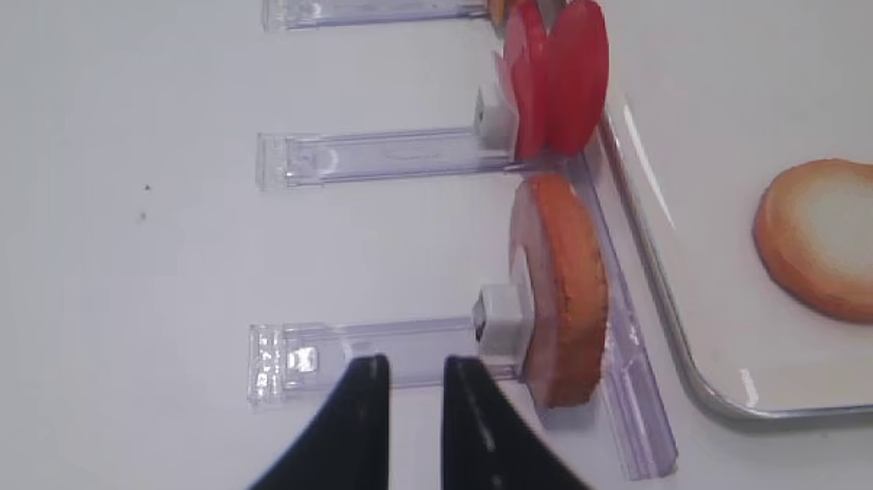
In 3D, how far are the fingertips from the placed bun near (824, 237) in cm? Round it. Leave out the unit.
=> 30
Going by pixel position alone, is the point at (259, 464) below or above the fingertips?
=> below
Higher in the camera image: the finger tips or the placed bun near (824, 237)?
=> the placed bun near (824, 237)
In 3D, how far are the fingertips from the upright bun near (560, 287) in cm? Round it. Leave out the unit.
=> 14
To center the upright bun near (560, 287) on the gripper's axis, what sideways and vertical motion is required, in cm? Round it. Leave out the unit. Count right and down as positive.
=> [5, 5]
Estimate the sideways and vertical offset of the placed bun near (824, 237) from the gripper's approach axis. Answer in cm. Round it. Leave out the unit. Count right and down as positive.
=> [20, 6]
